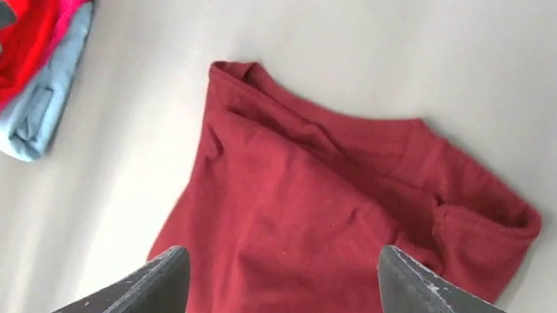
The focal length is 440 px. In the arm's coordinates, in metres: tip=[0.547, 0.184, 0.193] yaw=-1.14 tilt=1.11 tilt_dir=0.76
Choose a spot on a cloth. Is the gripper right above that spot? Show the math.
Cloth: pixel (295, 198)
Where the gripper would land: (425, 257)
Error right in the image ≈ -0.070 m
Error up in the image ≈ 0.039 m
Image right, in the arm's axes = (cos(yaw), sin(yaw)) = (cos(-1.14), sin(-1.14)) = (0.418, -0.909)
Image up, in the arm's axes = (-sin(yaw), cos(yaw)) = (0.909, 0.418)
Move = error right × image right + error up × image up = -0.070 × (0.418, -0.909) + 0.039 × (0.909, 0.418) = (0.006, 0.080) m
Goal = tip + move = (0.547, 0.184) + (0.006, 0.080) = (0.553, 0.264) m
Distance to move = √(0.006² + 0.080²) = 0.080 m
Lined up (within 0.02 m)? 0.080 ≥ 0.02, so no
